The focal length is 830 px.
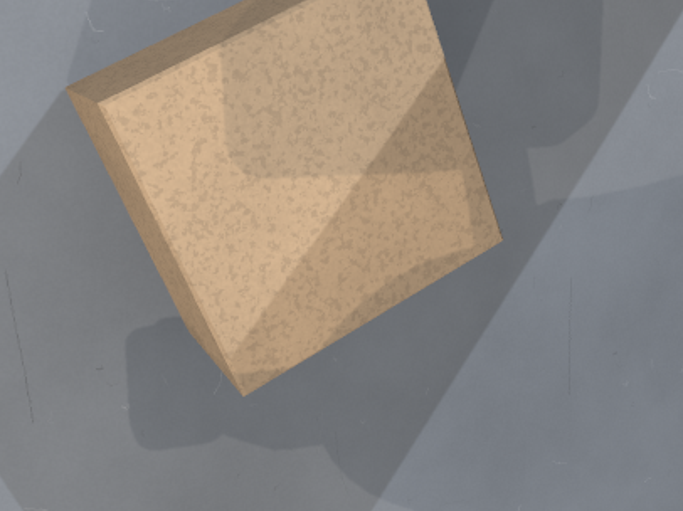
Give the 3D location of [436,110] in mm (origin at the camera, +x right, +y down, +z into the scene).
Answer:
(19, -30, 174)

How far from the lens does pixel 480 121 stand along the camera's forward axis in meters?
0.23

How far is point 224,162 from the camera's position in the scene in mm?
156

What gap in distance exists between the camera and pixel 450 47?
0.22m

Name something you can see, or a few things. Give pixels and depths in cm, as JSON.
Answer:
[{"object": "box", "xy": [295, 162], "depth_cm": 16.3}]

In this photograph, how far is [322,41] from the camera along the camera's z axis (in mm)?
159

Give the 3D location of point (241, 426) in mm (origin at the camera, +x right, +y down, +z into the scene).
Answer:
(-27, 46, 221)

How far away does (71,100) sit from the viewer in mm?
178

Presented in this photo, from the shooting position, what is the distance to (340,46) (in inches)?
6.33

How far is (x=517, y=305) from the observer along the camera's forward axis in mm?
253

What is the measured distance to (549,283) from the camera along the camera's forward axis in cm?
25.6
